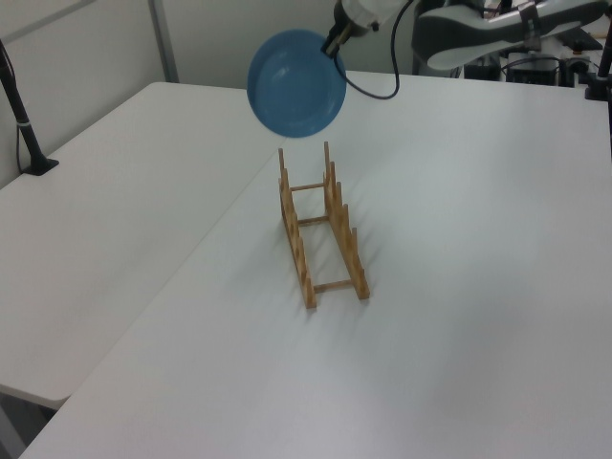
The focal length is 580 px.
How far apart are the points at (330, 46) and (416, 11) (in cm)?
19.2
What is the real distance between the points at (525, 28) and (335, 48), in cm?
33.9
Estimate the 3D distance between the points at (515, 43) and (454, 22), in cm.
9.5
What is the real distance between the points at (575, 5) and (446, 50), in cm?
17.2
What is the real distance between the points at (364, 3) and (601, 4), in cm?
32.0
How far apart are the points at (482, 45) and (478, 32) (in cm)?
1.9
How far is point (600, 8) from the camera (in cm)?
77.0
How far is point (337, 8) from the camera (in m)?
0.959
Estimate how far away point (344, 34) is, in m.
0.980
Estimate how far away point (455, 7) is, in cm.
81.4
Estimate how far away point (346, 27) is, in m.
0.958
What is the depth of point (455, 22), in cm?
81.2
